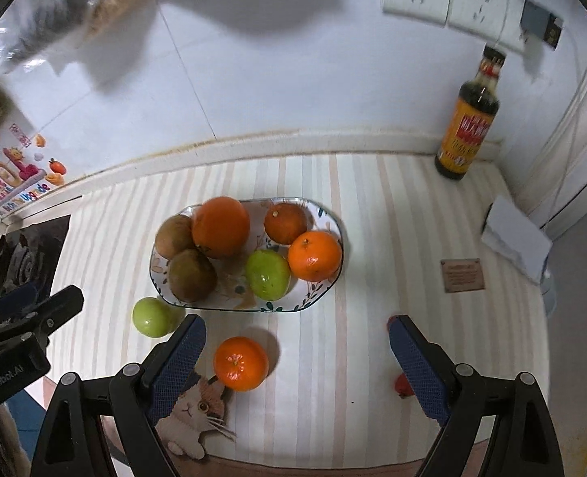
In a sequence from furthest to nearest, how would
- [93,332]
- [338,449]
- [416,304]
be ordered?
1. [93,332]
2. [416,304]
3. [338,449]

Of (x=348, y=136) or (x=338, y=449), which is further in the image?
(x=348, y=136)

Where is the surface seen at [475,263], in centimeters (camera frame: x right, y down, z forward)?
(27.1, 3.5, 30.2)

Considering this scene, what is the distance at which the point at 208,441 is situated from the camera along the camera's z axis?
23.7cm

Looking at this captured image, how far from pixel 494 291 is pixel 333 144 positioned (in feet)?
1.166

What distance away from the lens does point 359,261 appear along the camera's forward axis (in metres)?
0.329

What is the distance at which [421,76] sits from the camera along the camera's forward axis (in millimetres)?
274

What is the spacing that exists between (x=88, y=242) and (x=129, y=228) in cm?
13.5

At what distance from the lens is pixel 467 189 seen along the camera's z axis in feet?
1.181

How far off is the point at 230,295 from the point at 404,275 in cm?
23.3

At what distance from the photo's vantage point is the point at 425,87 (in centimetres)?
29.0

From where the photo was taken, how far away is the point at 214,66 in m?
0.278

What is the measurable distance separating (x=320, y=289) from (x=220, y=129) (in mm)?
309

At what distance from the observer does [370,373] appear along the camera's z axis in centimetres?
26.2

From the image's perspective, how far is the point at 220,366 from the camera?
243 millimetres

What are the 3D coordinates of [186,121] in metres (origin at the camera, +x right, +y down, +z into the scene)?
(-0.181, -0.199, 0.366)

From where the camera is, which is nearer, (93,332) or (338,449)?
(338,449)

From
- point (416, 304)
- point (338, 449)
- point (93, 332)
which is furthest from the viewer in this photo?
point (93, 332)

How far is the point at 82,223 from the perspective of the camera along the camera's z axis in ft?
1.441

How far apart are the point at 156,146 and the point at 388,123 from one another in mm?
424

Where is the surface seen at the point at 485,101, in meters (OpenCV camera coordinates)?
(0.257, -0.189, 0.226)

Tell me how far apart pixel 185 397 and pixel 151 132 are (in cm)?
43.8

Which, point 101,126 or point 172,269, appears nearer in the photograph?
point 172,269
